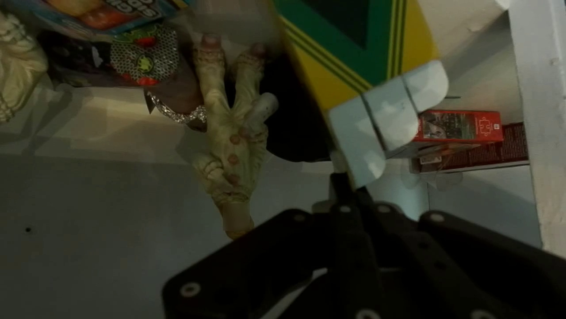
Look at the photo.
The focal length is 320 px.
Question: Depth to the cream doll at (231, 146), please.
Options: 10 centimeters | 21 centimeters | 14 centimeters | 30 centimeters
Answer: 30 centimeters

Question: Which is nearest the camera out of point (36, 80) and the blue package at (101, 15)?
Options: point (36, 80) | the blue package at (101, 15)
Answer: the blue package at (101, 15)

Question: Please determine how far apart point (379, 22) and the blue package at (101, 15) are.
Options: 45 centimeters | 28 centimeters | 18 centimeters
Answer: 18 centimeters

